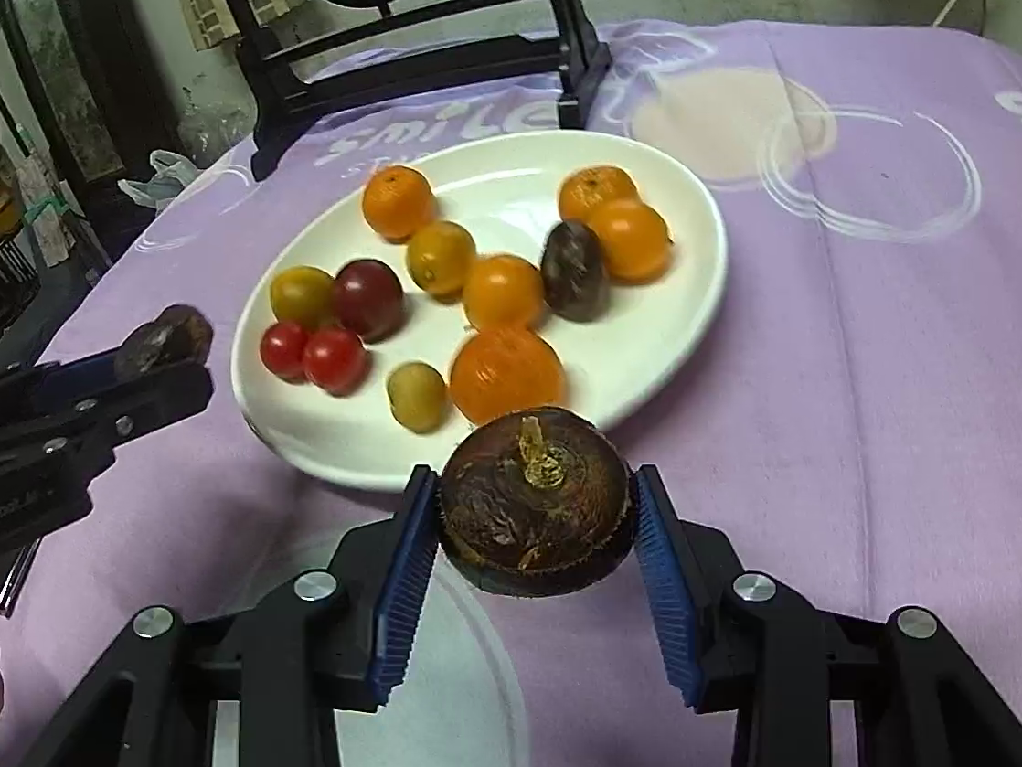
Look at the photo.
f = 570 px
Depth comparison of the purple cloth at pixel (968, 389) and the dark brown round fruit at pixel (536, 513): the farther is the purple cloth.
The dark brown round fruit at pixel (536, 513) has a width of 3.9 cm.
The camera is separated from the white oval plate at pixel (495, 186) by 34.9 cm.
